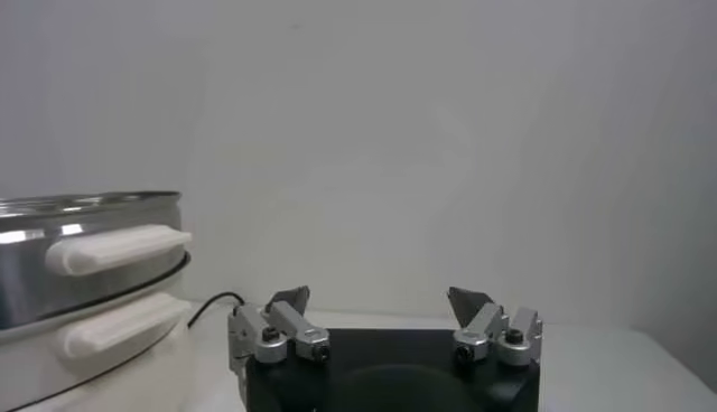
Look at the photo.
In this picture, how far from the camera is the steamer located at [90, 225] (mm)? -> The camera is 264 mm from the steamer located at [90, 225].
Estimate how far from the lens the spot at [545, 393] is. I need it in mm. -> Approximately 375 mm.
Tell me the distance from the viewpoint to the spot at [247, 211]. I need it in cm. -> About 63.2 cm from the camera.
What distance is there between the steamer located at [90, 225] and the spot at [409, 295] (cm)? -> I'd say 43.2 cm.
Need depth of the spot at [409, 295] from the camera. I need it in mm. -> Its depth is about 577 mm.
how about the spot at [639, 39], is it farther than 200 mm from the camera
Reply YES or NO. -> YES
